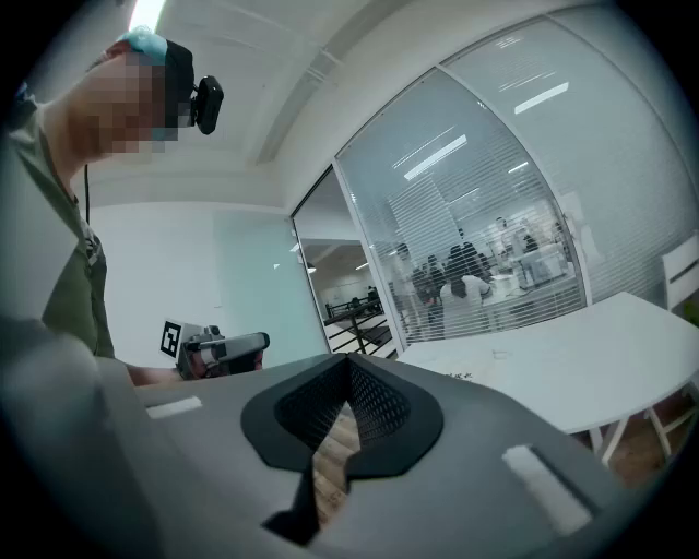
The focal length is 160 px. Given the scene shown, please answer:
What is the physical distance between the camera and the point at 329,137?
0.97 m

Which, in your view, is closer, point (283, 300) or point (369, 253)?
point (369, 253)

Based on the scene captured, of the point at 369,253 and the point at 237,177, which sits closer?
the point at 369,253

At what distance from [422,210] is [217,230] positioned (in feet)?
4.68

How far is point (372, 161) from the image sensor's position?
2.666 ft

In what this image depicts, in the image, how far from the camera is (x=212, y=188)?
45.72 inches

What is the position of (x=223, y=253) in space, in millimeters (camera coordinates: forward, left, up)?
(1073, 955, 162)

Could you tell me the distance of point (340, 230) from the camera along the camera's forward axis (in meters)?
1.48

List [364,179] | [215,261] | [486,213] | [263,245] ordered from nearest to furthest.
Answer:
[486,213]
[364,179]
[215,261]
[263,245]

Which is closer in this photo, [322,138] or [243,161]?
[322,138]

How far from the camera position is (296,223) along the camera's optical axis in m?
1.51

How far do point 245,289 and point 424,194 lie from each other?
1288 mm

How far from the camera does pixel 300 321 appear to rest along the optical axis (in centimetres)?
128.9

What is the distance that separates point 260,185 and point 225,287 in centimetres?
109.7

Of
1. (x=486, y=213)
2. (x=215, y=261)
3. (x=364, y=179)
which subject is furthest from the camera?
(x=215, y=261)

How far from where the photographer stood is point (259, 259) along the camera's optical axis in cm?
123.0

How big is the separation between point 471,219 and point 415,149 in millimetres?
428

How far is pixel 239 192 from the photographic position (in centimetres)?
130.5

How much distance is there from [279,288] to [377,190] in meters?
1.01

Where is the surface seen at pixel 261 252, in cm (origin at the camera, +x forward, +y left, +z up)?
(125.2, 71.6, 18.3)

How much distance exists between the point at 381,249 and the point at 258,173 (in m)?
1.61

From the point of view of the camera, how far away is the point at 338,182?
1.14 metres

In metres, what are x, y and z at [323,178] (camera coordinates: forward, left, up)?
(1.126, 0.190, 0.724)
